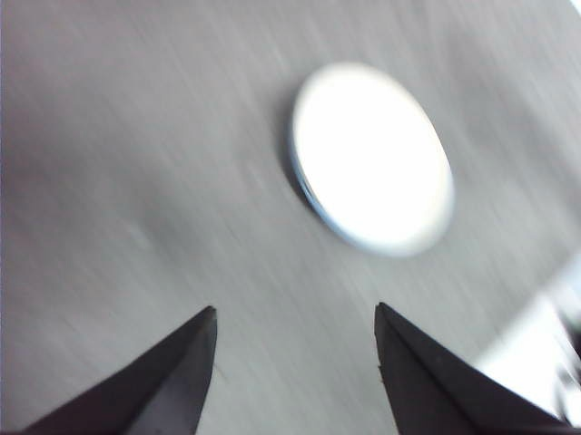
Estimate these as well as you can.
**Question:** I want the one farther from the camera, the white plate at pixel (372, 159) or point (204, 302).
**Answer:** white plate at pixel (372, 159)

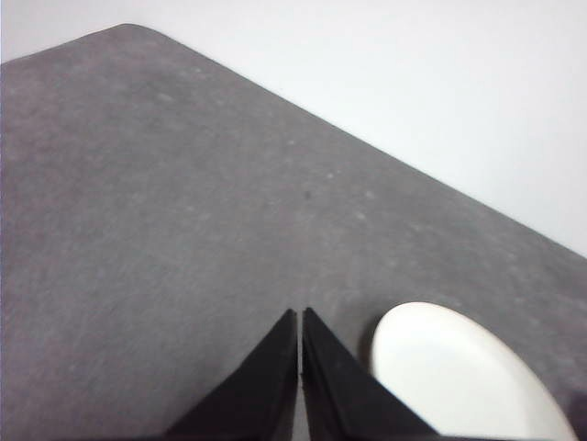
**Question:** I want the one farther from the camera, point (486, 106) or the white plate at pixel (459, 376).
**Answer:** point (486, 106)

